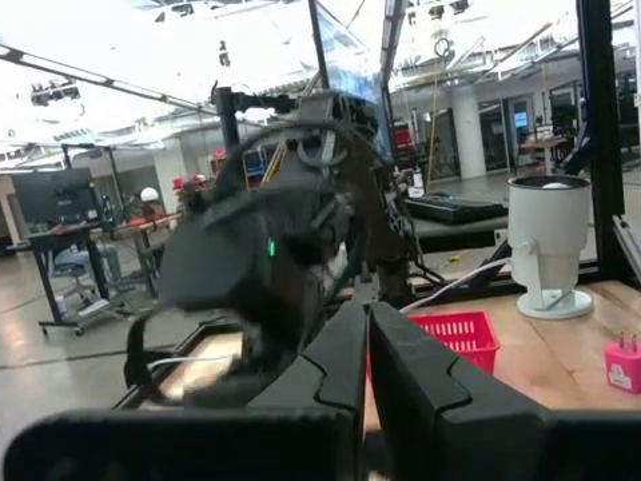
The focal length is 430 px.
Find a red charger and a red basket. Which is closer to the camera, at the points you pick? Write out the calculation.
Red charger: at (630, 366), depth ≈ 43.4 cm
Red basket: at (464, 332), depth ≈ 58.4 cm
Compare the depths: 43.4 < 58.4
Closer: red charger
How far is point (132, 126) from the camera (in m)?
4.30
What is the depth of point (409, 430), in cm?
7.1
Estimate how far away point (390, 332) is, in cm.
8.6
